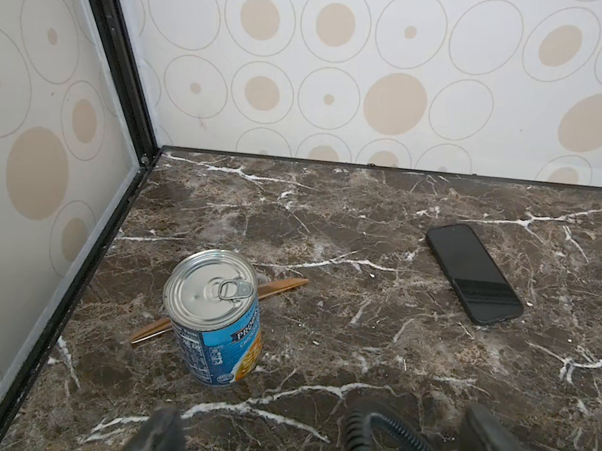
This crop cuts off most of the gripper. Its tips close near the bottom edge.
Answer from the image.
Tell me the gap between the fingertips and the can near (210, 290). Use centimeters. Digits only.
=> 28.4
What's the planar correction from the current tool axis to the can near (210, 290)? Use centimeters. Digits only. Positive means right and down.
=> -9.7, 13.6
